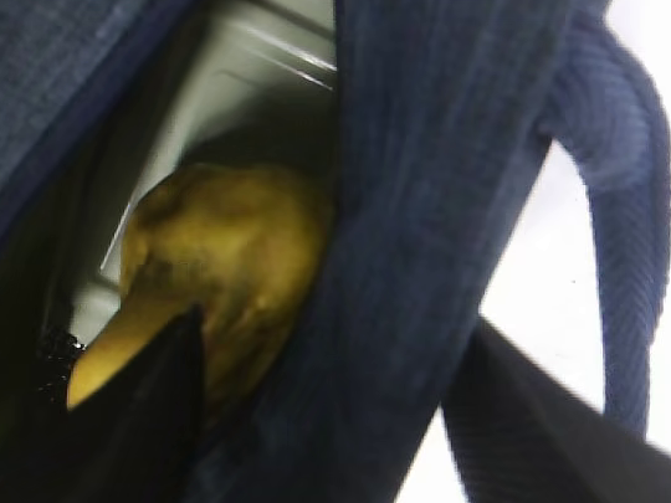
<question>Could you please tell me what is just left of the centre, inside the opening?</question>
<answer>A lumpy, rounded yellow object</answer>
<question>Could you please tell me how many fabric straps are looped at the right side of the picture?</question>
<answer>One strap</answer>
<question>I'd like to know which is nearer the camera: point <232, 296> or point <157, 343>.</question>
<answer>Point <157, 343></answer>
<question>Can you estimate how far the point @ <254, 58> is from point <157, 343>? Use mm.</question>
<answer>121 millimeters</answer>
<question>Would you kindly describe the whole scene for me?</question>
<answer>This is a close-up of a navy blue fabric item that looks like an open bag, with a strap at its right side. A lumpy yellow object sits inside against a greyish surface. The background on the right is bright white, and blurry dark gripper fingers reach in from the bottom.</answer>
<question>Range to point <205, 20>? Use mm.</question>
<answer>189 millimeters</answer>
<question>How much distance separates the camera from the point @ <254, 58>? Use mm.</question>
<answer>195 millimeters</answer>
